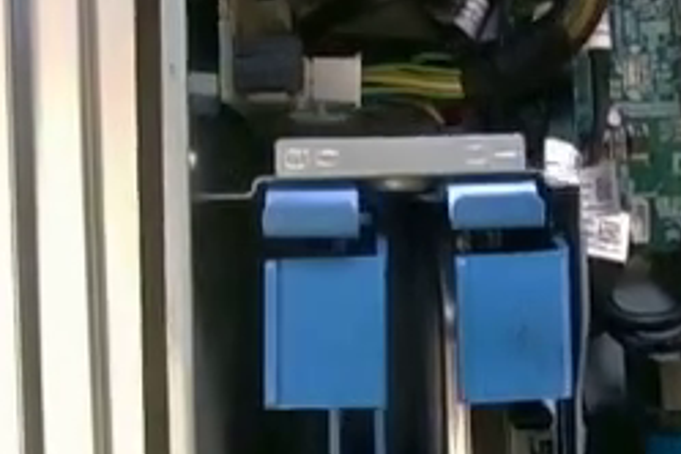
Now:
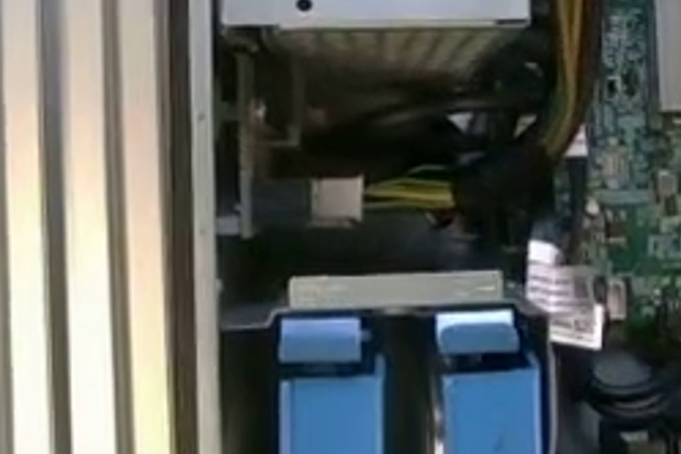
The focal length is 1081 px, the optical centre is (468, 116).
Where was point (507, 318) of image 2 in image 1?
[530, 189]
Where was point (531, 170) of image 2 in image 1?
[551, 57]
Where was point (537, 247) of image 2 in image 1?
[555, 147]
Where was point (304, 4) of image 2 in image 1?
out of view
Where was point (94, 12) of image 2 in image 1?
out of view
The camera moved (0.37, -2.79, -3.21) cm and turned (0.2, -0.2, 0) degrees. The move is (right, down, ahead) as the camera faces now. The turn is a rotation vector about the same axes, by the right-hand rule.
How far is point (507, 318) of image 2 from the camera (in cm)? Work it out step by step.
Same point in image 1: (530, 189)
Lens distortion: small
With the camera's turn undone = (530, 189) rotated by (-0.2, 0.2, 0) degrees = (534, 193)
Parallax in y = 193 - 318 = -125 px
Pixels from centre = 193 - 116 = 77 px
Depth = (focal length * move down - pixels from centre * move ahead) / parallax = (1081 * (-2.79) - 77 * (-3.21)) / (-125) = (-3015.99 - (-247.17)) / (-125) = -2768.82 / (-125) = 22.2 cm
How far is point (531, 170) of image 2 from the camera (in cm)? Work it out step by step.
Same point in image 1: (551, 57)
Lens distortion: small
With the camera's turn undone = (551, 57) rotated by (-0.2, 0.2, 0) degrees = (555, 61)
Parallax in y = 61 - 170 = -109 px
Pixels from centre = 61 - 116 = -55 px
Depth = (focal length * move down - pixels from centre * move ahead) / parallax = (1081 * (-2.79) - (-55) * (-3.21)) / (-109) = (-3015.99 - 176.55) / (-109) = -3192.54 / (-109) = 29.3 cm
